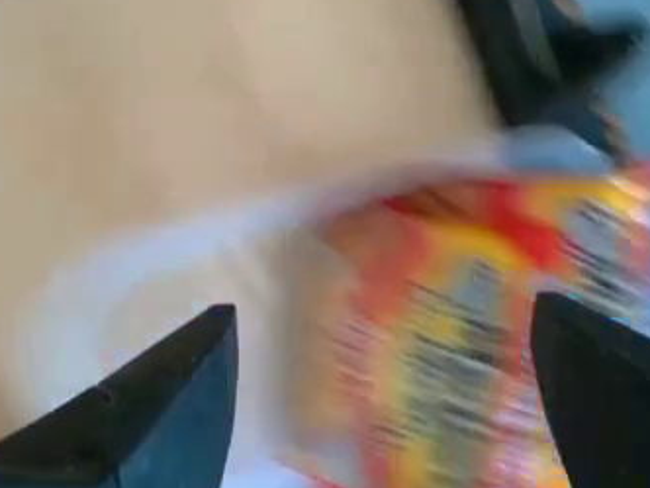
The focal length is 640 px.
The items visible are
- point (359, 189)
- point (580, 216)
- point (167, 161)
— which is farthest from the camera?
point (359, 189)

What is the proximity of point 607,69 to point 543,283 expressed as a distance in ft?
0.38

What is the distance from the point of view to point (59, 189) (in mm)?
232

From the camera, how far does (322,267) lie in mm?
277

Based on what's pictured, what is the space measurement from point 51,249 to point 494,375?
16.6 centimetres

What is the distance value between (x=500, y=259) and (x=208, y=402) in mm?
152

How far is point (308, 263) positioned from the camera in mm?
275

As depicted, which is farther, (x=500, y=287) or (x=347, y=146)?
(x=347, y=146)

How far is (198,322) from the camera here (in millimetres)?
97

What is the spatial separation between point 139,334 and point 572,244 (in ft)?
0.55

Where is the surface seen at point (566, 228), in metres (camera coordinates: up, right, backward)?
(0.005, 0.081, -0.212)

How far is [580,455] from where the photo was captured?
8.7 cm

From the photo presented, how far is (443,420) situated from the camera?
0.745ft

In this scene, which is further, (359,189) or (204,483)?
(359,189)

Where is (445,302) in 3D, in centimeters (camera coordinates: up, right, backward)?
(-2.1, 4.3, -22.9)

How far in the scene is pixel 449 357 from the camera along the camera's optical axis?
0.23 metres

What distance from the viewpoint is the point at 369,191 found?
0.28m

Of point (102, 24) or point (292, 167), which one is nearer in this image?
point (102, 24)

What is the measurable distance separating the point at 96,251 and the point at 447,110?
160 mm

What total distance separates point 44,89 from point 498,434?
19.8 cm

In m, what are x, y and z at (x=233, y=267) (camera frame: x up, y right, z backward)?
(-0.010, -0.038, -0.262)

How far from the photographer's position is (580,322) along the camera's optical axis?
0.317 ft

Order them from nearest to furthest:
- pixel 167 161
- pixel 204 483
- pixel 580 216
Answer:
pixel 204 483
pixel 580 216
pixel 167 161
